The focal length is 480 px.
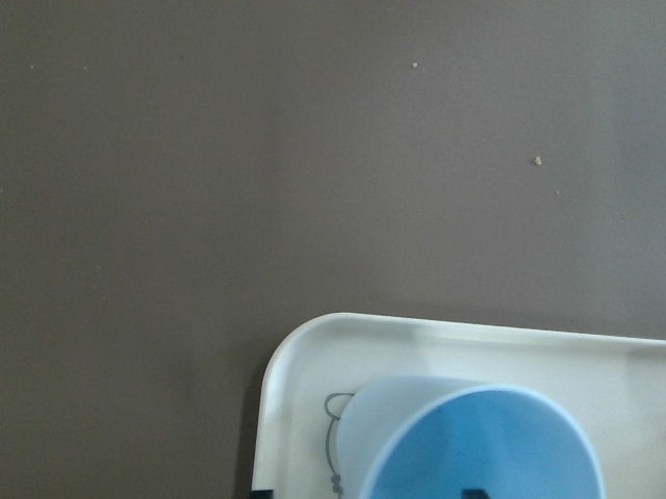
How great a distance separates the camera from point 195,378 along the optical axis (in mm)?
209

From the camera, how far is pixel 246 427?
0.692 ft

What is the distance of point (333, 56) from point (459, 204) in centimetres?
9.6

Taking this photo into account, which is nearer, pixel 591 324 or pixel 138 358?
pixel 138 358

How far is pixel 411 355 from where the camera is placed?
22.8 centimetres

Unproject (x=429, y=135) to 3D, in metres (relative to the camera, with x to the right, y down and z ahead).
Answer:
(0.048, -0.059, 0.244)

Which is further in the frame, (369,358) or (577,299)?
(577,299)

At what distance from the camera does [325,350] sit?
8.66 inches

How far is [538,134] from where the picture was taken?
25.6 centimetres

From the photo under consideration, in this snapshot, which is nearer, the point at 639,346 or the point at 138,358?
the point at 138,358

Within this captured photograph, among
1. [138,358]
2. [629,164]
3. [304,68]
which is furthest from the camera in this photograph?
[629,164]

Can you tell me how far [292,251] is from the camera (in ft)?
0.73

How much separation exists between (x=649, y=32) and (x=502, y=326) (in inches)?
7.76

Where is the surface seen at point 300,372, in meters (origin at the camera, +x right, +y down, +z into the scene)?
(-0.015, 0.054, 0.216)

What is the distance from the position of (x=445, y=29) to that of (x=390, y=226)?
0.359 ft

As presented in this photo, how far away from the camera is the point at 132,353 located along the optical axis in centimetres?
20.5

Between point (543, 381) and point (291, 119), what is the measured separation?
178 millimetres

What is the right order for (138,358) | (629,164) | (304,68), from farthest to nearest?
(629,164), (304,68), (138,358)

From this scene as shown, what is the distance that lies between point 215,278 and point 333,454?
0.311 ft

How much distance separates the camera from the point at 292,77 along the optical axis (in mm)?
233

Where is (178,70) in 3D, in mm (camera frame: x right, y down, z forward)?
(-71, -84, 222)

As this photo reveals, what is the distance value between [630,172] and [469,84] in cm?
10.2

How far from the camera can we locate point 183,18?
22.5cm
